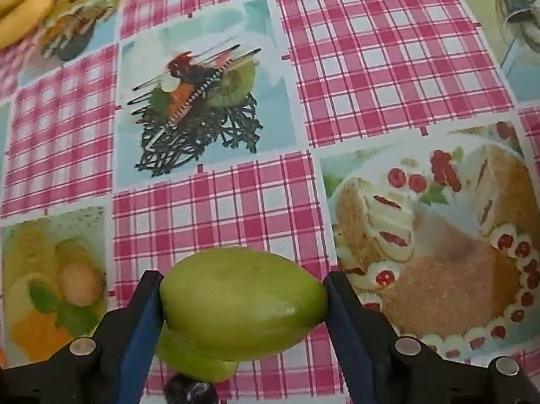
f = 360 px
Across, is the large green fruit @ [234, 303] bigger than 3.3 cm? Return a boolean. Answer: True
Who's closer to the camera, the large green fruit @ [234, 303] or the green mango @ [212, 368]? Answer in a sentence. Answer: Of the green mango @ [212, 368] and the large green fruit @ [234, 303], the one nearer the lens is the large green fruit.
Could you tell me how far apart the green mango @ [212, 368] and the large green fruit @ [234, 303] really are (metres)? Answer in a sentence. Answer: As the crow flies, the green mango @ [212, 368] to the large green fruit @ [234, 303] is 0.061 m.
